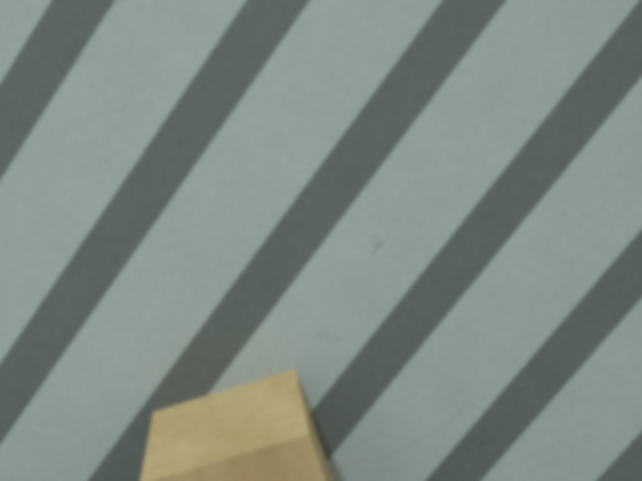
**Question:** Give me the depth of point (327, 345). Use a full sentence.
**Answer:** Point (327, 345) is at a depth of 0.133 metres.

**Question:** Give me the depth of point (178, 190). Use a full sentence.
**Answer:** Point (178, 190) is at a depth of 0.125 metres.

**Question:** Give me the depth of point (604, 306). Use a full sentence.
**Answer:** Point (604, 306) is at a depth of 0.137 metres.

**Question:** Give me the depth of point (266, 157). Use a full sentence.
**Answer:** Point (266, 157) is at a depth of 0.126 metres.

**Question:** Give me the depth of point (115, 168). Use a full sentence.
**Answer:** Point (115, 168) is at a depth of 0.123 metres.

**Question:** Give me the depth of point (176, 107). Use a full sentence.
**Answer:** Point (176, 107) is at a depth of 0.123 metres.

